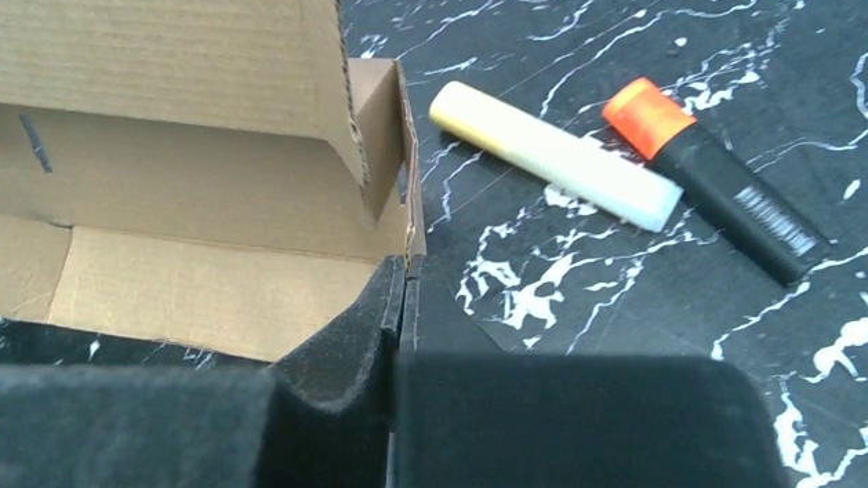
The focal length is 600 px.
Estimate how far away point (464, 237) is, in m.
0.268
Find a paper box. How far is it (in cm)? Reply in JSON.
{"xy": [115, 102], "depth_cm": 17.6}
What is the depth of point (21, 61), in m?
0.175
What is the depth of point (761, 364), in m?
0.222
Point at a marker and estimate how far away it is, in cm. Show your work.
Position in the image: (745, 208)
Opposite edges: (618, 94), (811, 268)
Size in pixels = sqrt((811 - 618)**2 + (268 - 94)**2) = 260 px
Physical size ~ 10.4 cm
Depth = focal length * physical size / size in pixels = 600 * 10.4 / 260 = 24.0 cm
